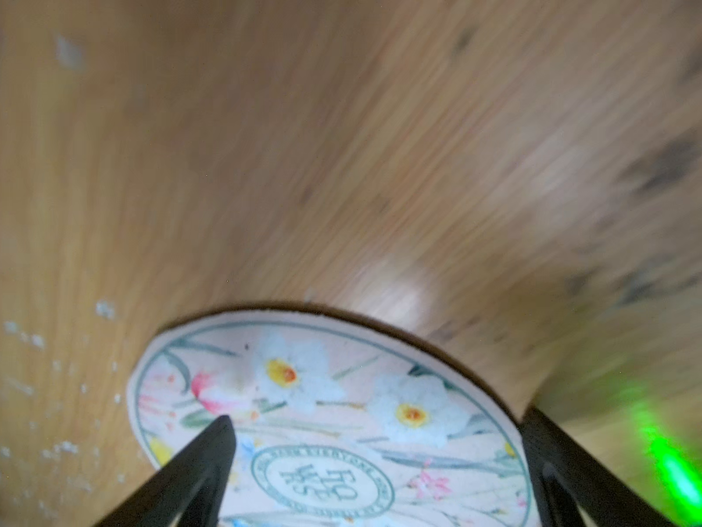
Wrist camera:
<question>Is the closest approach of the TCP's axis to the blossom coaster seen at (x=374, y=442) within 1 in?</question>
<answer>yep</answer>
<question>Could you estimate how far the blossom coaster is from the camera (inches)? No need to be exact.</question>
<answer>approximately 4 in</answer>
